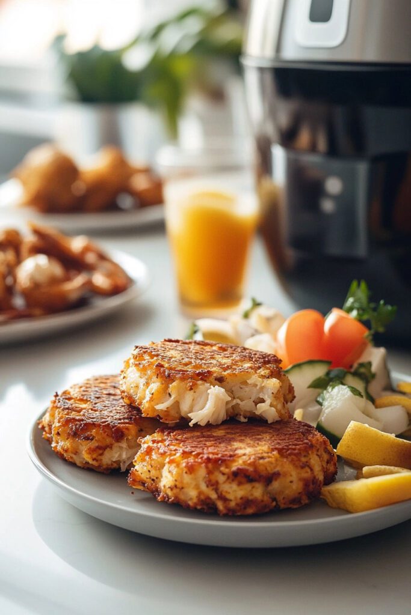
When you look at this picture and think about how far things are from the camera, which would you say is nearer, the green herb garnish at pixel 367,309 or the glass of orange juice at pixel 210,241? Answer: the green herb garnish
Is the breaded crust at pixel 235,466 farther from the camera than the red tomato wedge at pixel 343,338, or is it the other way around? Answer: the red tomato wedge
Quick one: is the red tomato wedge at pixel 343,338 under 0.045m wide? True or false? Answer: true
